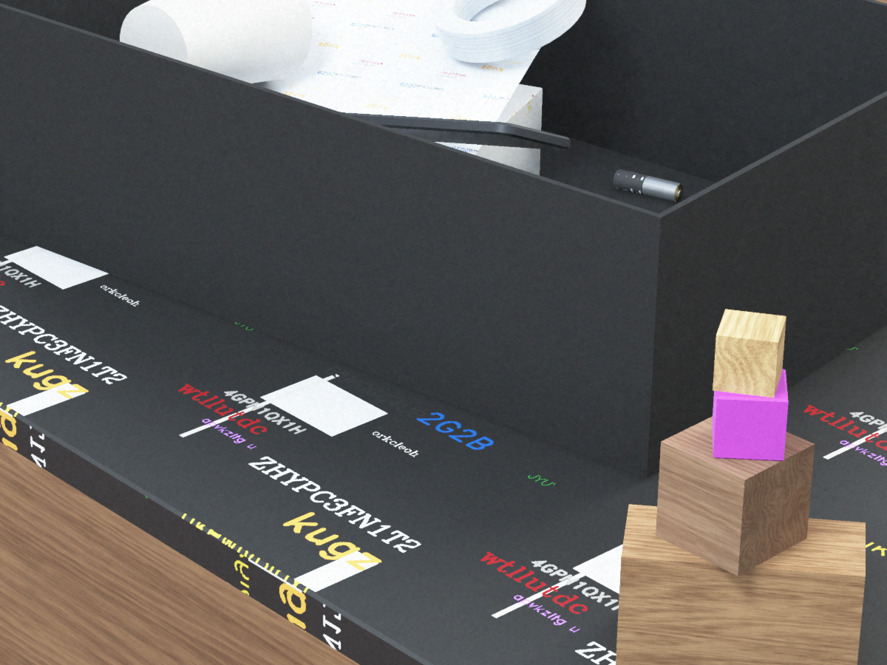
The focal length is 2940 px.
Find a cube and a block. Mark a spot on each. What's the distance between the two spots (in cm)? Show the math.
Cube: at (749, 353), depth ≈ 149.6 cm
Block: at (744, 609), depth ≈ 154.6 cm
Difference in the image plane ≈ 13.5 cm
Depth difference = 154.6 - 149.6 = 5.0 cm
Distance = sqrt(difference in the image plane^2 + depth difference^2) = sqrt(13.5^2 + 5.0^2) = 14.4 cm
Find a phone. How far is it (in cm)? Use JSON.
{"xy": [470, 131], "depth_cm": 186.3}
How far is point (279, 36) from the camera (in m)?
2.00
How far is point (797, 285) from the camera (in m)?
1.84
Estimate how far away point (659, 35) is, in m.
2.14
